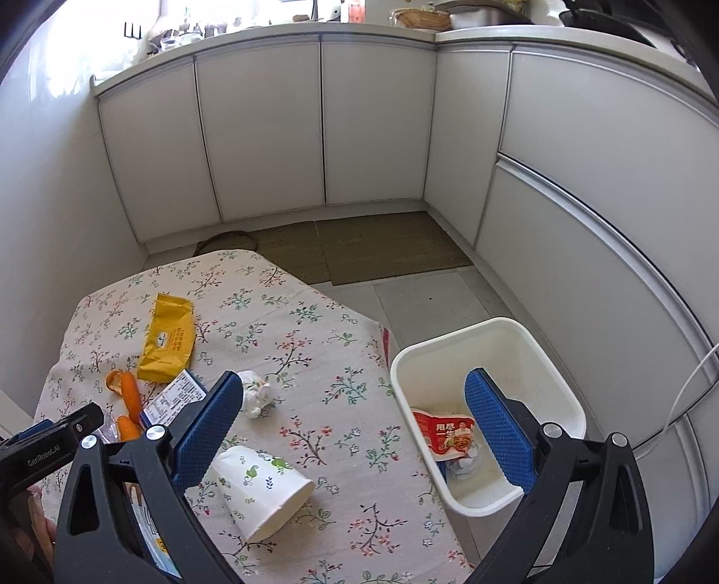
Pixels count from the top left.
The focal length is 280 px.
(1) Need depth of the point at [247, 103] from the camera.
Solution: ~667 millimeters
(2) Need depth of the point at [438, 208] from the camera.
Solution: ~976 millimeters
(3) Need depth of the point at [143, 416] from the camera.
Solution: ~232 millimeters
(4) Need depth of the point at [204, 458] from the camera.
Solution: ~67 millimeters
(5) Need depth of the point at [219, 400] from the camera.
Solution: ~83 millimeters
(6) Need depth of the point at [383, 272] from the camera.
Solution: ~857 millimeters
